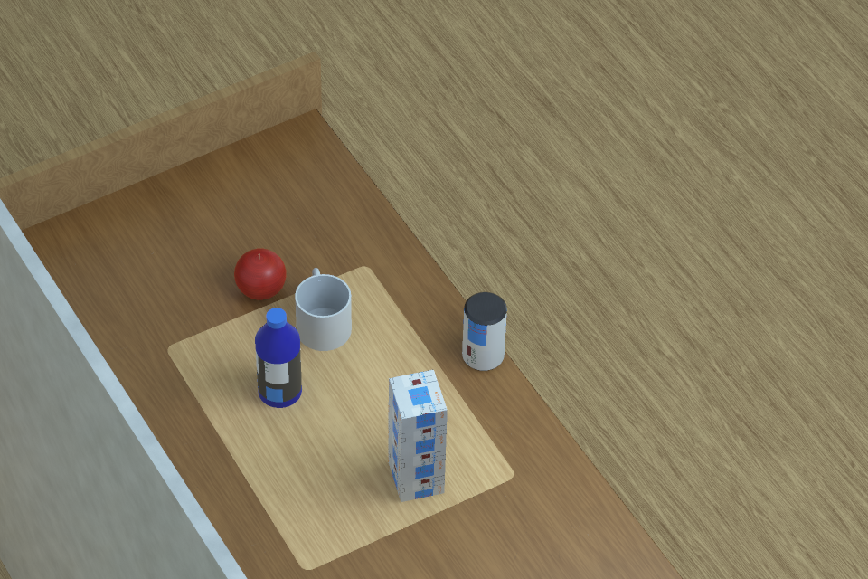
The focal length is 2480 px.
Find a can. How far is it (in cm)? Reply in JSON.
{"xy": [484, 331], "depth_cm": 381.2}
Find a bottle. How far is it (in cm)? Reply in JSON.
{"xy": [278, 361], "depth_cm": 374.9}
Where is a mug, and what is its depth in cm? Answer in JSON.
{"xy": [323, 311], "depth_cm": 395.8}
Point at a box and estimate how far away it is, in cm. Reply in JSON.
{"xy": [417, 435], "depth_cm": 360.9}
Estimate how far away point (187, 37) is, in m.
5.32
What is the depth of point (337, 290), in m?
3.92
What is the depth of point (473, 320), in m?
3.80
